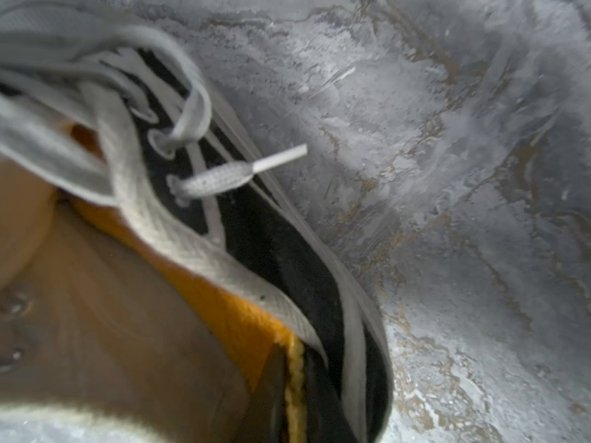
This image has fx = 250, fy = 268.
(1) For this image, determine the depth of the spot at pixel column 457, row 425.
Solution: Around 14.0 centimetres.
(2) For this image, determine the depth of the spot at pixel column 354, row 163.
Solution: Around 13.9 centimetres.
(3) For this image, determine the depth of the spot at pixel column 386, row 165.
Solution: Around 13.8 centimetres.
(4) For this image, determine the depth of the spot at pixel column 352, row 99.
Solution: Around 13.8 centimetres.
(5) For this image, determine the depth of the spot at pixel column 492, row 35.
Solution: Around 13.2 centimetres.
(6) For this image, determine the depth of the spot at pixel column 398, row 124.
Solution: Around 13.7 centimetres.
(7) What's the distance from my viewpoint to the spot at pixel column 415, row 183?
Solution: Around 13.7 centimetres.
